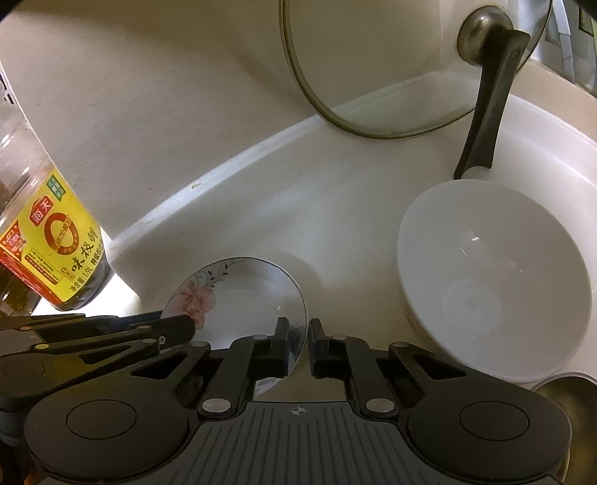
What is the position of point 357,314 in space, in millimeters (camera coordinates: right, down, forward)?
(40, 37, 178)

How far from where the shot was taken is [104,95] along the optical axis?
11.9 centimetres

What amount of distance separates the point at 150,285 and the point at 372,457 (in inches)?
8.53

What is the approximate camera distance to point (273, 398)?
5.95 inches

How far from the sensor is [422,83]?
0.284 m

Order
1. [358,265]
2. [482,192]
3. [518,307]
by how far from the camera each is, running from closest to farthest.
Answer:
[518,307] < [482,192] < [358,265]

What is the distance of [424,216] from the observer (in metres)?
0.143

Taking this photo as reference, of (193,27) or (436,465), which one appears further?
(193,27)

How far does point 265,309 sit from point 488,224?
0.151 m

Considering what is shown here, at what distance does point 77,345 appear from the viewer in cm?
8.5

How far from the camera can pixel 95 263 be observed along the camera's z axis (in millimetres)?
221

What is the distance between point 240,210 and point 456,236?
0.548 ft

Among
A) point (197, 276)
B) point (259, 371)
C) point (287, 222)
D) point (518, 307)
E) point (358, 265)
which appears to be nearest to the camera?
point (259, 371)

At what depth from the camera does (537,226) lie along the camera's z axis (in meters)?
0.126

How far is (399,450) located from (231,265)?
0.156 meters

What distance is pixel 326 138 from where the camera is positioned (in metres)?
0.246

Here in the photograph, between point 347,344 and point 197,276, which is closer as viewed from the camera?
point 347,344

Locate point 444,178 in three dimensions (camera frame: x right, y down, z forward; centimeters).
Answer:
(14.6, -7.8, 24.2)

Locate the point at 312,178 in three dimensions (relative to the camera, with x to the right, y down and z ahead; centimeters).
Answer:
(1.4, -7.5, 25.9)

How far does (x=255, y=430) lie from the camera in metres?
0.049

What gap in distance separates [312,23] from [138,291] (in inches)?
10.37

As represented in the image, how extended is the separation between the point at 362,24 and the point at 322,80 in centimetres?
8.0
